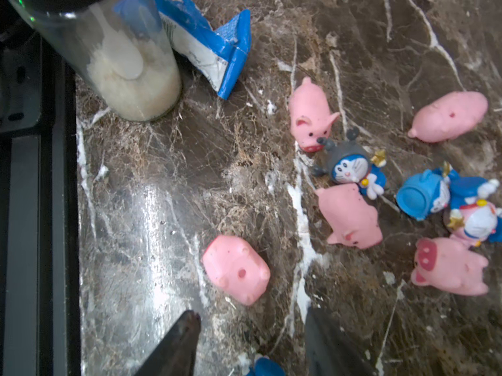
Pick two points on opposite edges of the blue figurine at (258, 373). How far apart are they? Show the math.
Physical size ≈ 2.5 cm
Edge pixels: (244, 373), (284, 373)
Size in the image = 284 - 244 = 40 px
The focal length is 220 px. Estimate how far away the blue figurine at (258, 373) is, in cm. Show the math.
Depth = focal length · physical size / size in the image = 220 · 2.5 / 40 = 13.8 cm
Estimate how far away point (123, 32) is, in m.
0.118
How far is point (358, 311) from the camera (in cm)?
15.7
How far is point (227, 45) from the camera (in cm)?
16.6
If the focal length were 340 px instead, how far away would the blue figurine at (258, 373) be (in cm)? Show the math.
Depth = focal length · physical size / size in the image = 340 · 2.5 / 40 = 21.2 cm
